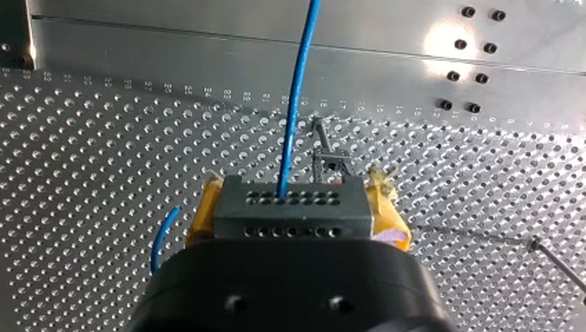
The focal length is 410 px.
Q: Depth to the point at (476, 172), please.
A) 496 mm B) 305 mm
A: A) 496 mm
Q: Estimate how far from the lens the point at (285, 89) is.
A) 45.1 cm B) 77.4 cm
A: A) 45.1 cm
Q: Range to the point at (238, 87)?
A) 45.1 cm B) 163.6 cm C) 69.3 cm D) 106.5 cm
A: A) 45.1 cm
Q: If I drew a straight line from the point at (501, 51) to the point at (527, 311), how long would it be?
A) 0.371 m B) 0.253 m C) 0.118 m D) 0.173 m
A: A) 0.371 m
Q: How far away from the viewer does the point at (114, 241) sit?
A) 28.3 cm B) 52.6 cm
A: B) 52.6 cm
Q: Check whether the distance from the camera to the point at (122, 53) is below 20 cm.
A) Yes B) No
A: B) No
